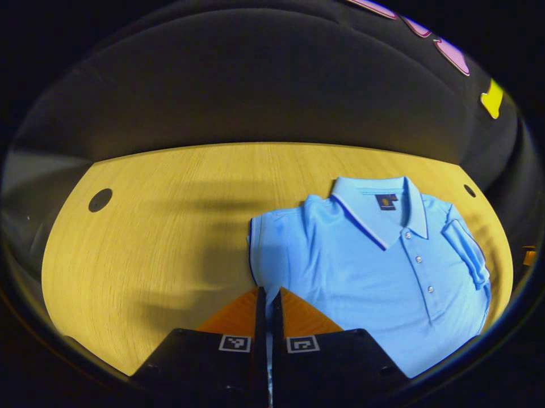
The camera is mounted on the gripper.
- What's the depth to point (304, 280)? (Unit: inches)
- Roughly 5.9 in.
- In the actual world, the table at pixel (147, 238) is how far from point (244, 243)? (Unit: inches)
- Roughly 4.4 in.
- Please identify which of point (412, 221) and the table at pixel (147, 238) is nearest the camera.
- The table at pixel (147, 238).
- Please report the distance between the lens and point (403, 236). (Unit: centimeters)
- Roughly 17.9 cm.
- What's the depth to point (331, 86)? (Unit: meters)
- Roughly 0.193 m.
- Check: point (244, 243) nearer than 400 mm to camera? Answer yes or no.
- Yes.
